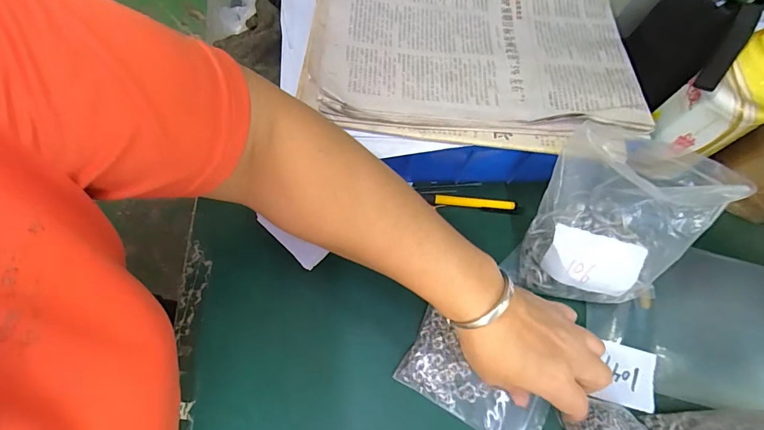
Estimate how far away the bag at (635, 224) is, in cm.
32.6
